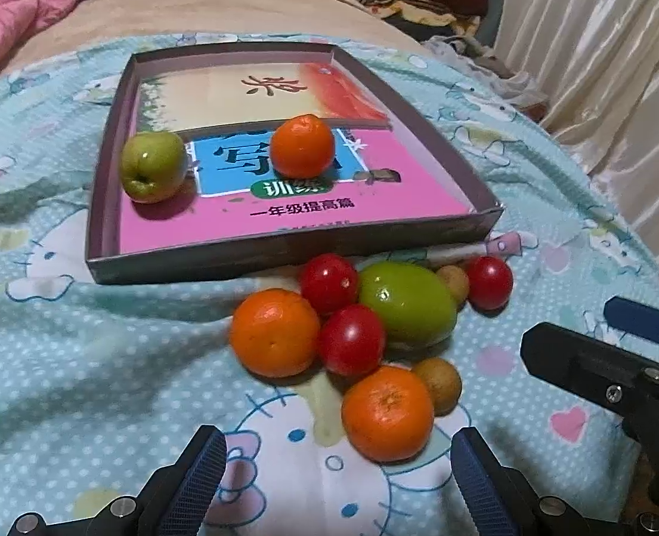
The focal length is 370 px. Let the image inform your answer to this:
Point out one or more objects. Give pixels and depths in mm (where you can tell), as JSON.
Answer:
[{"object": "orange", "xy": [302, 144], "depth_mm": 209}, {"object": "small brown fruit", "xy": [438, 384], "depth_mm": 157}, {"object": "shallow box tray", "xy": [290, 261], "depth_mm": 170}, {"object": "cartoon-print quilt", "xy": [22, 374]}, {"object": "red tomato", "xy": [351, 338], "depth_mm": 143}, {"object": "green fruit", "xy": [153, 165], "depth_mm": 173}]

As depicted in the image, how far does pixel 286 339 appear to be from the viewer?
14.3 centimetres

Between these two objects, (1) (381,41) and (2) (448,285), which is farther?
(1) (381,41)

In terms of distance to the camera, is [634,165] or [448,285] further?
[634,165]

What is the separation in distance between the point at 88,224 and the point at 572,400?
27.0 centimetres

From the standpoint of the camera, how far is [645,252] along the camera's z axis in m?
0.306

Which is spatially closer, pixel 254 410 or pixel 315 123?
pixel 254 410

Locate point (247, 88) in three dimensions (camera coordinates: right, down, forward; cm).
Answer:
(-7.2, -16.0, 29.2)

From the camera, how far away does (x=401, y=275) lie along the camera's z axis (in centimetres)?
17.0

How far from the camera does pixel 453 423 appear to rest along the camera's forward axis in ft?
0.523

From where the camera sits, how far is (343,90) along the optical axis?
1.057 ft

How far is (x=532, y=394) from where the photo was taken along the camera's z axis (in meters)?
0.170

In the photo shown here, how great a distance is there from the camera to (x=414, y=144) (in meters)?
0.278

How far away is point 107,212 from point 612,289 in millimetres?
381

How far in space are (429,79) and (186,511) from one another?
500 mm

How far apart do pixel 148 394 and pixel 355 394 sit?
0.276 feet

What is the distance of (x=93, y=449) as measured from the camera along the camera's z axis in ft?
0.352

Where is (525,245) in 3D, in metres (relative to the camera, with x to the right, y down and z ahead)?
(0.133, -0.020, 0.227)
